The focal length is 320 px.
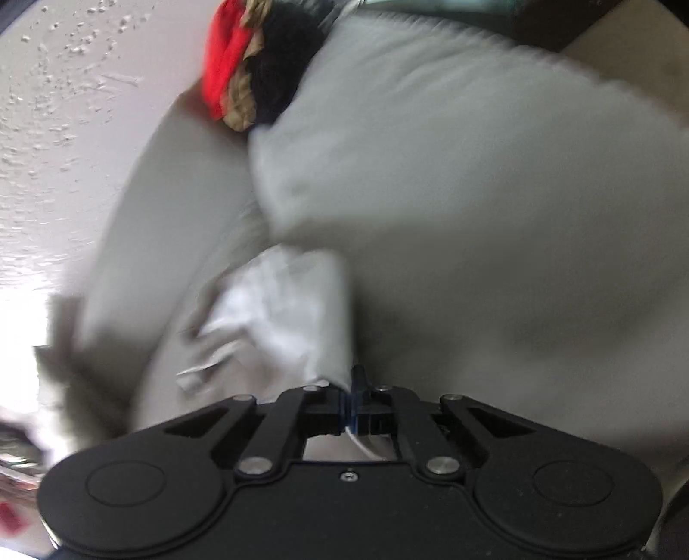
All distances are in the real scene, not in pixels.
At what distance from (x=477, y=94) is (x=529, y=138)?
5.0 centimetres

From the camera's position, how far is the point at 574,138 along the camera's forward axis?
10.5cm

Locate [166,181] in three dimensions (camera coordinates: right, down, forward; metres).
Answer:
(-0.355, -0.225, 0.516)

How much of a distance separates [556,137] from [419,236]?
0.285ft

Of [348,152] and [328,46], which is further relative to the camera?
[328,46]

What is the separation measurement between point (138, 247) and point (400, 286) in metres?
0.647

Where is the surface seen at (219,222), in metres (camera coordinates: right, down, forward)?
(-0.250, -0.143, 0.565)

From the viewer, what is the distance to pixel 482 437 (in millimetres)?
65

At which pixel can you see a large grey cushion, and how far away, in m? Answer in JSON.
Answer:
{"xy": [473, 194], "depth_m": 0.137}

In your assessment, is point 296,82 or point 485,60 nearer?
point 485,60

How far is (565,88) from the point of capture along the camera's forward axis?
0.113 metres

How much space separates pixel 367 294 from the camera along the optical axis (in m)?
0.179

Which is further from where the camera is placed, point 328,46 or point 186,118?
point 186,118

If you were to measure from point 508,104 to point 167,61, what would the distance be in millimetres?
672

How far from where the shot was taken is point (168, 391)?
1.750ft

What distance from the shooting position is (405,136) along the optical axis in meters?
0.176

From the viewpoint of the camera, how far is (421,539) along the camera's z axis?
39 millimetres

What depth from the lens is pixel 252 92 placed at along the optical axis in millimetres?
355
